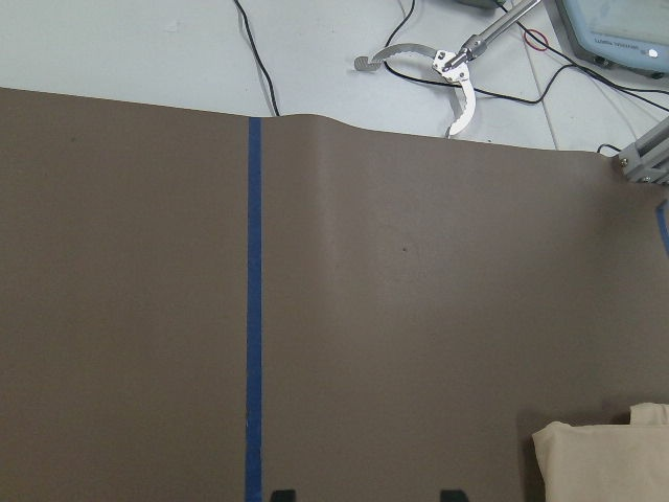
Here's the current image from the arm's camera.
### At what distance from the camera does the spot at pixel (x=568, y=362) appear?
Maybe 0.385 meters.

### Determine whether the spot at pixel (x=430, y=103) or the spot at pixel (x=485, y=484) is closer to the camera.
The spot at pixel (x=485, y=484) is closest.

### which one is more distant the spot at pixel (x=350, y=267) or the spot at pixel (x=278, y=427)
I think the spot at pixel (x=350, y=267).

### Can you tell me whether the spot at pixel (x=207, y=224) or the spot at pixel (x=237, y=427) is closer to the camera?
Looks like the spot at pixel (x=237, y=427).

